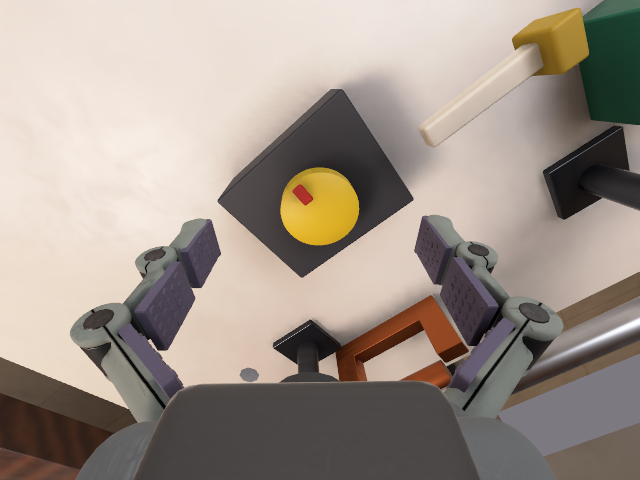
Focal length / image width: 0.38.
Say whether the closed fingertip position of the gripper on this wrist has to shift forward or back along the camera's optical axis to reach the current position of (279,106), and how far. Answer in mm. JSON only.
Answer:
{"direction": "forward", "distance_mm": 84}

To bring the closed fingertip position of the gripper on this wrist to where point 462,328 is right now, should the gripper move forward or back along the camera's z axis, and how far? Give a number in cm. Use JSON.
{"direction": "back", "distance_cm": 4.1}

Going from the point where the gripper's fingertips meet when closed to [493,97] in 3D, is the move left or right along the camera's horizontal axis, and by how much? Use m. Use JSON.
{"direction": "right", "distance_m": 0.097}

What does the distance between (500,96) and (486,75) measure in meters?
0.014

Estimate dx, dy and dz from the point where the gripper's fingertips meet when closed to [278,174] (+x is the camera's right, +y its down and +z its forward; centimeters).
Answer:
(-2.9, -4.5, 5.2)

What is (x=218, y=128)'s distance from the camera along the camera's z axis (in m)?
0.229

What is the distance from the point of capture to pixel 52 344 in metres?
0.341

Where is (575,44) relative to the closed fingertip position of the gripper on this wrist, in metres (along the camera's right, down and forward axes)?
(0.124, -0.091, -0.014)

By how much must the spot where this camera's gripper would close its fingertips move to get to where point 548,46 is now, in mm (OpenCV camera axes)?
(114, -92, -11)

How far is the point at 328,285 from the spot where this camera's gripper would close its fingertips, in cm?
19.5

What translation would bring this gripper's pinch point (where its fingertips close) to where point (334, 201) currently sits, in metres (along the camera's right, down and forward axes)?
(0.011, -0.023, 0.038)

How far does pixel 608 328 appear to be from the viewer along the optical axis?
177 mm

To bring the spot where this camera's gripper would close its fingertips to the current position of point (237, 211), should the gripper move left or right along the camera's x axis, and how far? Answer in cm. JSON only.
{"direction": "left", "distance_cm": 6.3}

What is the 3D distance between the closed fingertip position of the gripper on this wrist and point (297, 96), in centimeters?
14.4

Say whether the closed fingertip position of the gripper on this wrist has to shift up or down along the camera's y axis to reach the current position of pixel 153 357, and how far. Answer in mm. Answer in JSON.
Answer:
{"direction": "down", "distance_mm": 35}

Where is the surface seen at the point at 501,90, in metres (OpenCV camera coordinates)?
(0.098, -0.081, 0.142)

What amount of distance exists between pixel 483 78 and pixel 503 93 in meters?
0.014

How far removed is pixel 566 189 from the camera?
27.4cm

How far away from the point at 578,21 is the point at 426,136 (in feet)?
0.253

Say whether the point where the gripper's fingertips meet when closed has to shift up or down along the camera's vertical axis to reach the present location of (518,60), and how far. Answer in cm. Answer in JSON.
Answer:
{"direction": "up", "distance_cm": 9.0}
